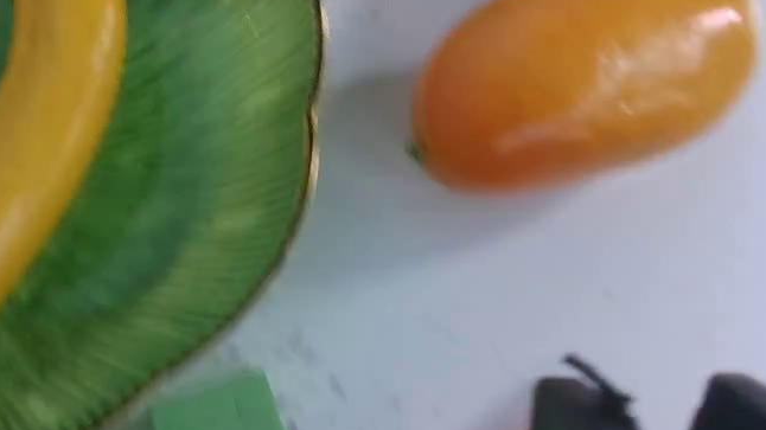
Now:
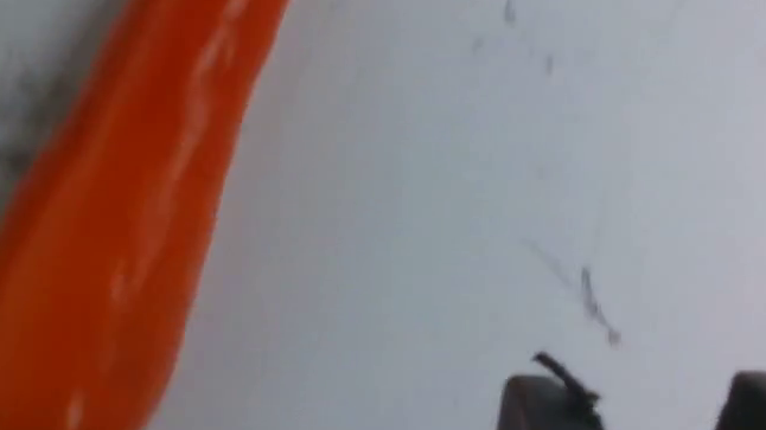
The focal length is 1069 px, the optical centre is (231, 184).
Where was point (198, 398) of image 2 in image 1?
out of view
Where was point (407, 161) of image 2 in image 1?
out of view
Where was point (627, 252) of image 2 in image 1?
out of view
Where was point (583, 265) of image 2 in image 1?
out of view
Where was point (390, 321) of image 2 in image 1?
out of view
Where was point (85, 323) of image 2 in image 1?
out of view
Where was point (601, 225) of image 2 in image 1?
out of view
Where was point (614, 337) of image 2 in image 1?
out of view
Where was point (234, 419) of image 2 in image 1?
out of view
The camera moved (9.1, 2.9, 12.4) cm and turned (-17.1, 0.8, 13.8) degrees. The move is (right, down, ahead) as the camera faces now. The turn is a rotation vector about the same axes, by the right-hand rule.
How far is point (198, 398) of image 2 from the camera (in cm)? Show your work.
Match in image 1: out of view, so can't triangulate
Estimated depth ≈ 23.2 cm
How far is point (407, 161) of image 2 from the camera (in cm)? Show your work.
Match in image 1: out of view, so can't triangulate
Estimated depth ≈ 23.7 cm
